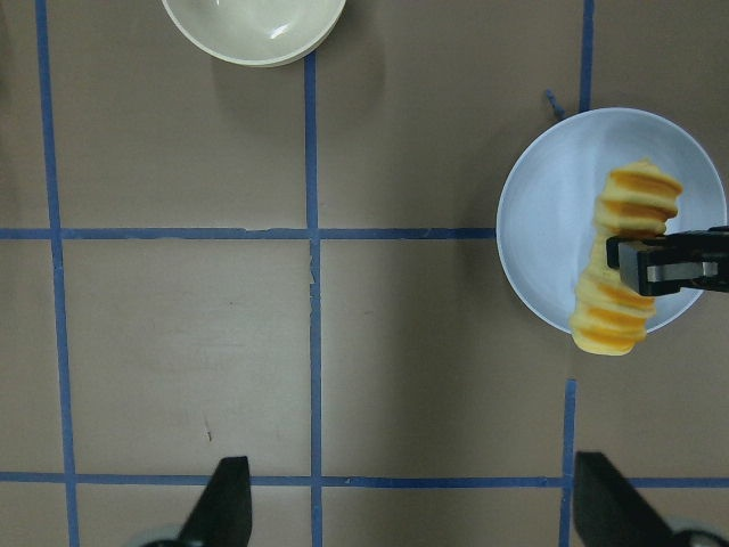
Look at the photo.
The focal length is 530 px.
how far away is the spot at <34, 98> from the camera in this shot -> It's 47.4 centimetres away.
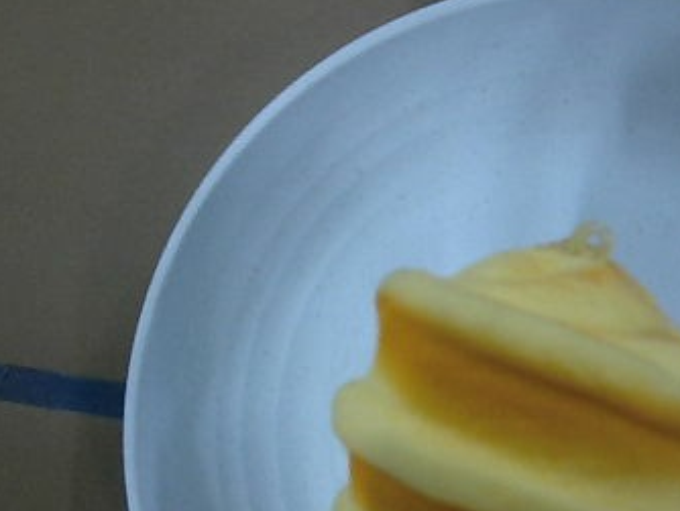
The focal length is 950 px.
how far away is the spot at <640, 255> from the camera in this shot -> It's 20.5 centimetres away.
